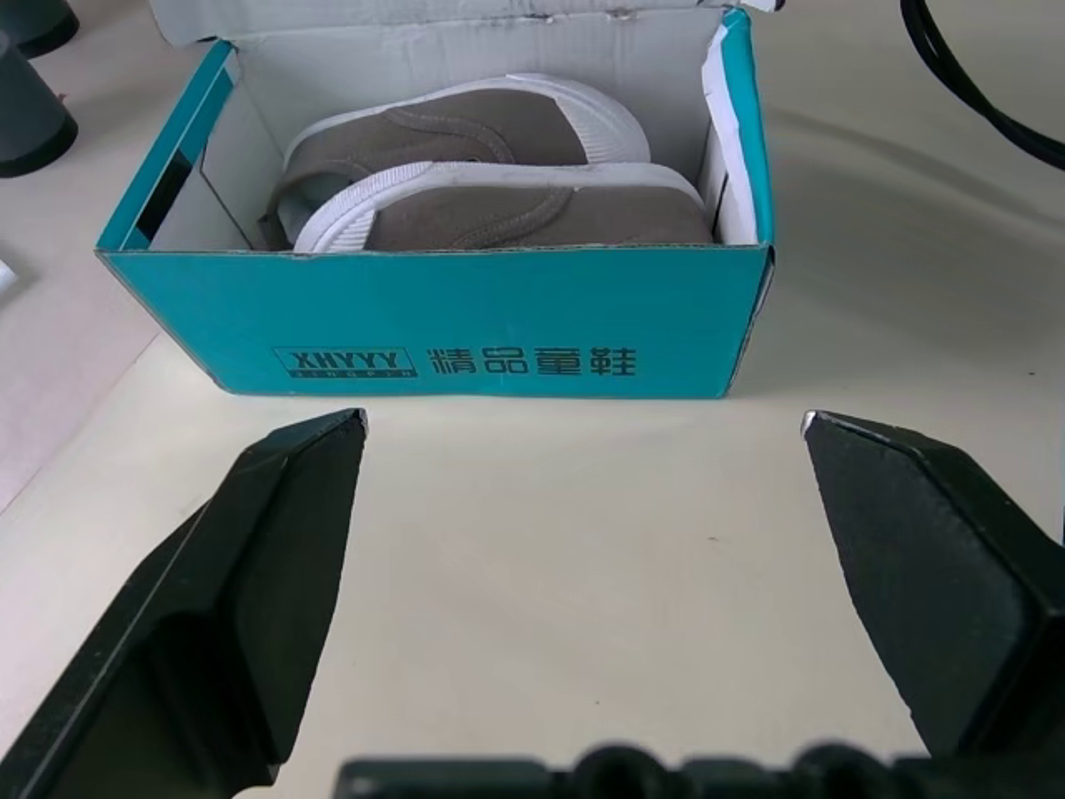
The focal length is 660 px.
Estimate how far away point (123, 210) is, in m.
0.223
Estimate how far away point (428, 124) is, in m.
0.266
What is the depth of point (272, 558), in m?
0.067
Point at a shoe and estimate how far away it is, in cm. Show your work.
Location: (416, 207)
Opposite edges: (321, 208), (702, 200)
Size in pixels = sqrt((702 - 321)**2 + (208 - 200)**2) = 381 px
Real size ~ 14.3 cm
Distance = focal length * real size / size in pixels = 660 * 14.3 / 381 = 24.8 cm
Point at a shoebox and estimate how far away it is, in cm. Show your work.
Location: (568, 320)
Opposite edges: (122, 198), (769, 198)
Size in pixels = 769 - 122 = 647 px
Real size ~ 21.8 cm
Distance = focal length * real size / size in pixels = 660 * 21.8 / 647 = 22.2 cm
